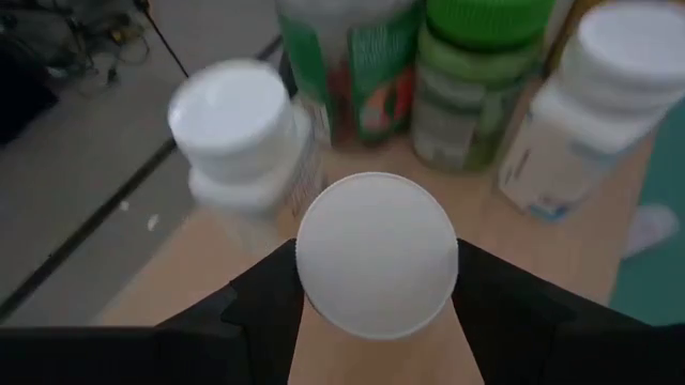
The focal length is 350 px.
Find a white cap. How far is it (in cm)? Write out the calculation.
Pixel: (377, 239)
Edges: (376, 172), (376, 338)
Size in pixels = 338 - 172 = 166 px
True size ≈ 4.4 cm
Distance = focal length · true size / size in pixels = 350 · 4.4 / 166 = 9.3 cm
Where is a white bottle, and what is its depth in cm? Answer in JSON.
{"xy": [243, 133], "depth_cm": 10.7}
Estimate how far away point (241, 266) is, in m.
0.171
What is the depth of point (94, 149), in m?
1.582
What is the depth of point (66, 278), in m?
1.263
